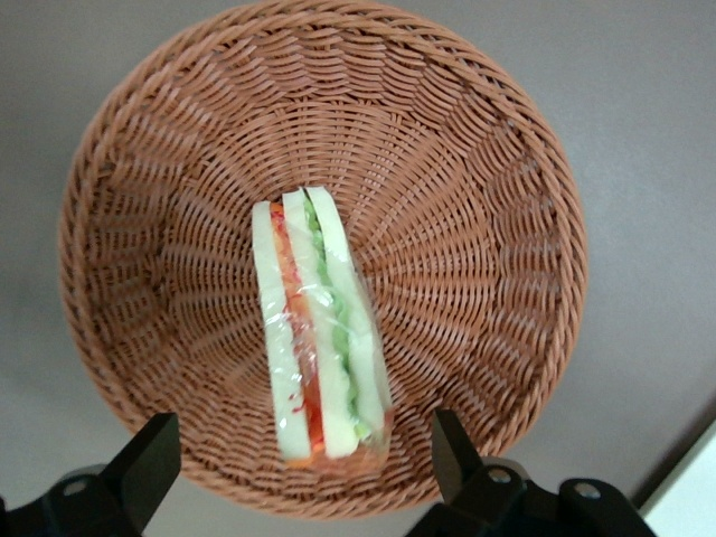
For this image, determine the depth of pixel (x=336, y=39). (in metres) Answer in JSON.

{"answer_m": 0.222}

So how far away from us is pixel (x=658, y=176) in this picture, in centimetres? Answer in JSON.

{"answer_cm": 27.3}

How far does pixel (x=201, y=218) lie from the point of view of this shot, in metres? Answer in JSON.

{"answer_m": 0.273}

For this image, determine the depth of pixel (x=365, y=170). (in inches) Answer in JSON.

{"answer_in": 10.5}

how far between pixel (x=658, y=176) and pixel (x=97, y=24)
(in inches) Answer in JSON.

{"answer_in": 14.3}

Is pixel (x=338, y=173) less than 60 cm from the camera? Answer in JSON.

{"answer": true}

